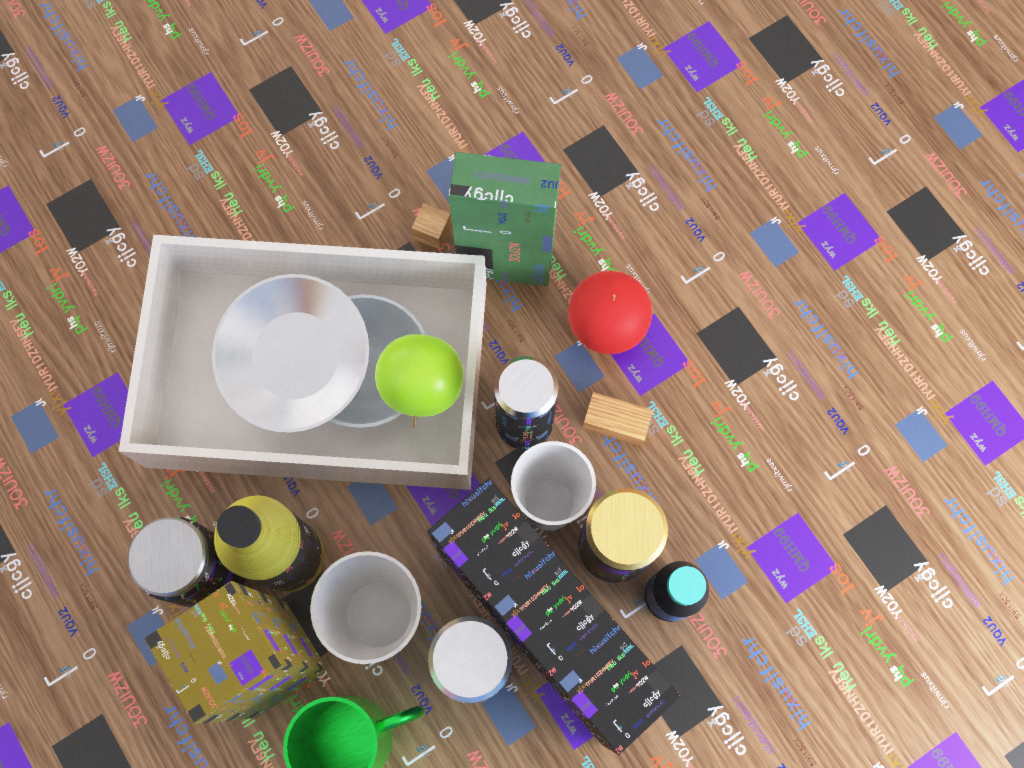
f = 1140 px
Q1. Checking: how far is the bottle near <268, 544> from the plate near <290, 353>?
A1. 21.5 centimeters.

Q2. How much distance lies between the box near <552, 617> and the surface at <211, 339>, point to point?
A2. 44.3 centimeters.

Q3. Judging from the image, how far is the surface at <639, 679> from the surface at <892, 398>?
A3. 40.1 centimeters.

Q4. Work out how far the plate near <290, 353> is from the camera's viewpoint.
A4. 102.2 centimeters.

